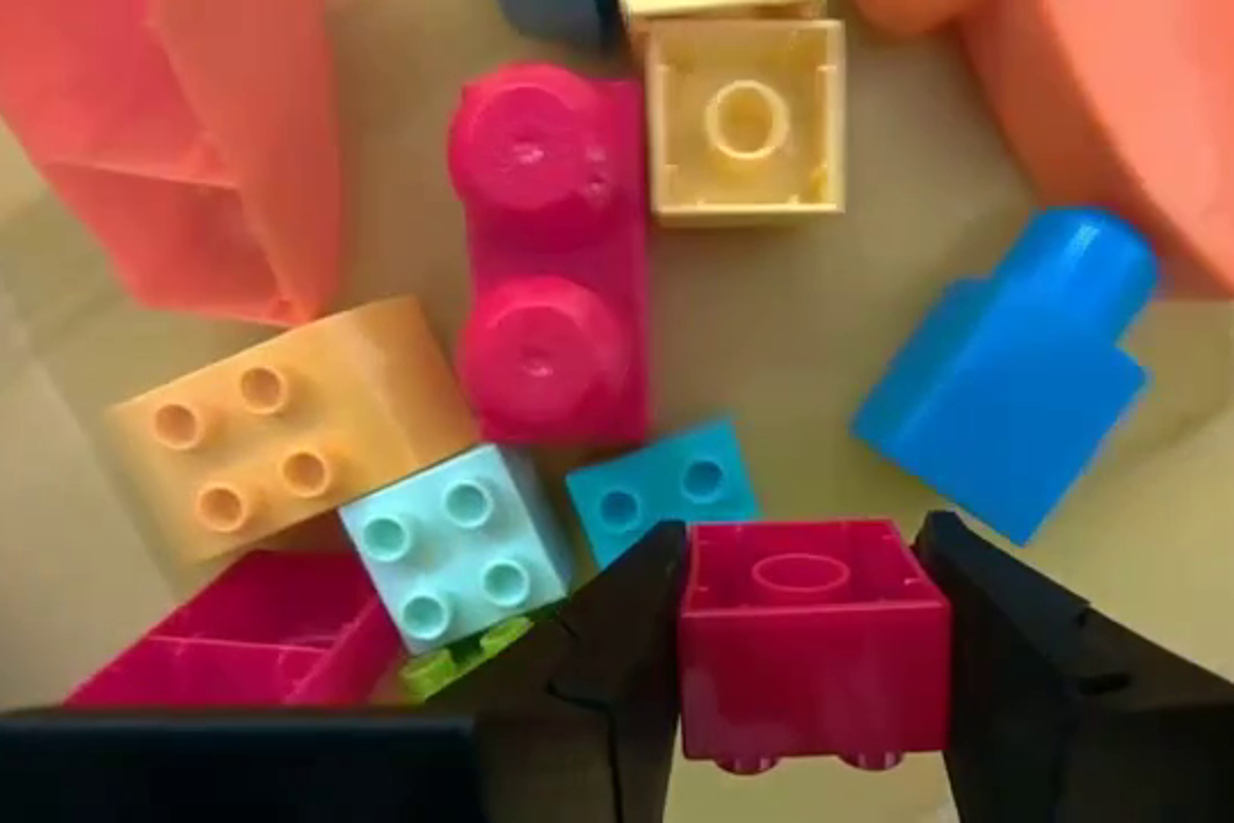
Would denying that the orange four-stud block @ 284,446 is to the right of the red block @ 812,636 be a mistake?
no
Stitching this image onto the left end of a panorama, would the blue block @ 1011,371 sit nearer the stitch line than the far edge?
yes
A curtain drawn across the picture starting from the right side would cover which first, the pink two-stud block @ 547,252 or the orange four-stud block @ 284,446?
the pink two-stud block
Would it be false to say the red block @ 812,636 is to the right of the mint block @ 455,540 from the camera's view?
no
